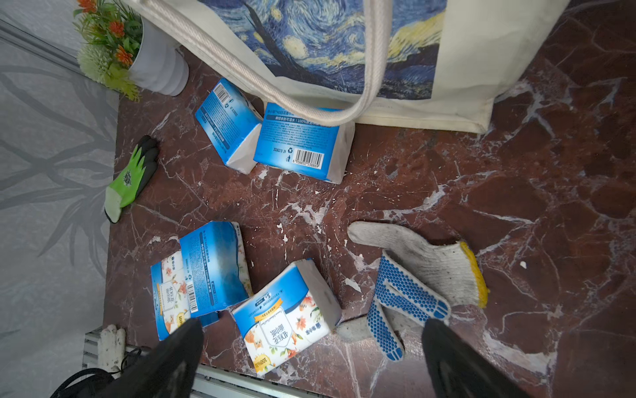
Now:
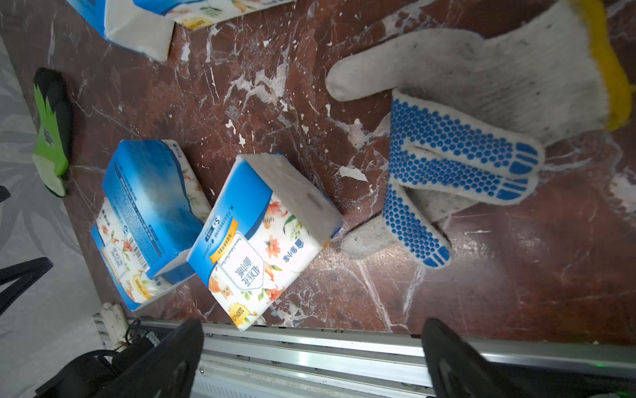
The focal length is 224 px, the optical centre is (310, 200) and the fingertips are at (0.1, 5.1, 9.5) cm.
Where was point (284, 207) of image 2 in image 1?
[313, 301]
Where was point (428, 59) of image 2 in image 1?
[402, 241]
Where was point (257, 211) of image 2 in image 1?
[297, 299]
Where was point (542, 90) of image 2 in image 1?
[452, 277]
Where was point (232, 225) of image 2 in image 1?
[278, 302]
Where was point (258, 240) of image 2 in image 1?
[292, 316]
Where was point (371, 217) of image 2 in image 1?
[359, 316]
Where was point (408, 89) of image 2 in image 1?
[390, 252]
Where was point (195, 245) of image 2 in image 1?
[244, 305]
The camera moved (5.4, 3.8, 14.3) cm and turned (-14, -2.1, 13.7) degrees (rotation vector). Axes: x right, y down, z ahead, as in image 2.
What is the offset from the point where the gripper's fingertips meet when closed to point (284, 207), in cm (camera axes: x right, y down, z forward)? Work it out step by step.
Same point in image 1: (313, 301)
Lens distortion: small
With the camera's turn undone = (313, 301) rotated by (14, 2.1, -13.7) degrees = (337, 237)
Shift in x = 337 - 284 = 53 px
Pixels from centre = 337 - 310 = 27 px
Depth = (focal length × move right - pixels from centre × move ahead) / shift = (224 × 5.4 - 27 × 14.3) / 53 = (1209.6 - 386.1) / 53 = 823.5 / 53 = 15.5 cm
Right of the camera = (x - centre x) × depth / focal length = (284 - 310) × 15.5 / 224 = -1.8 cm
Down from the camera = (y - centre y) × depth / focal length = (207 - 200) × 15.5 / 224 = 0.5 cm
From the fingertips = (right, down, depth) - fingertips = (-1.8, 0.5, 15.5) - (0.1, 5.1, 9.5) = (-1.9, -4.6, 6.0) cm
Between the fingers? no
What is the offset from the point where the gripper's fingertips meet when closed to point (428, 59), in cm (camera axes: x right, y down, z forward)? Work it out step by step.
Same point in image 1: (402, 241)
Lens distortion: small, but non-square pixels can throw off triangulation
Depth ≈ 15.6 cm
Right of the camera ≈ 8.2 cm
Down from the camera ≈ -9.1 cm
From the fingertips = (right, down, depth) - fingertips = (8.2, -9.1, 15.6) - (0.1, 5.1, 9.5) = (8.1, -14.2, 6.1) cm
Between the fingers? no
